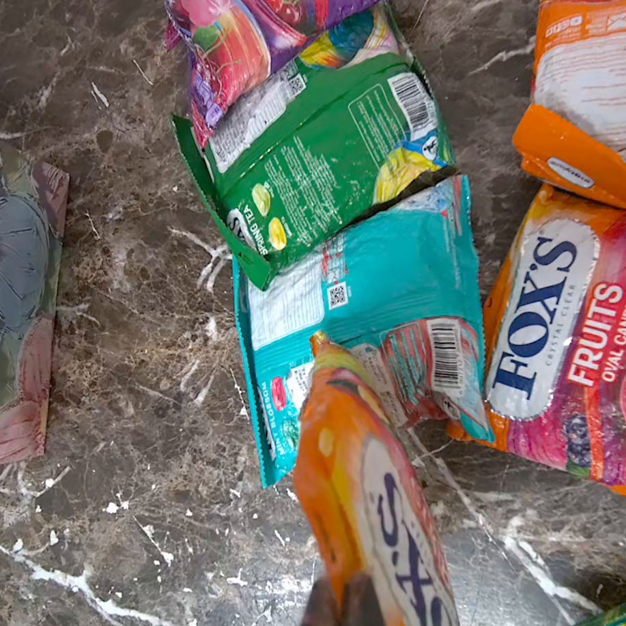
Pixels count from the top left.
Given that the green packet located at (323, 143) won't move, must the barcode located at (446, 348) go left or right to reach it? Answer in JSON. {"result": "left"}
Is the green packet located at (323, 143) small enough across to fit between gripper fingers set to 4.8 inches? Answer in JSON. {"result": true}
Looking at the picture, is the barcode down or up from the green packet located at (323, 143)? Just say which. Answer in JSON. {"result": "down"}
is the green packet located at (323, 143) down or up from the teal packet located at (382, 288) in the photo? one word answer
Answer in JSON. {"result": "up"}
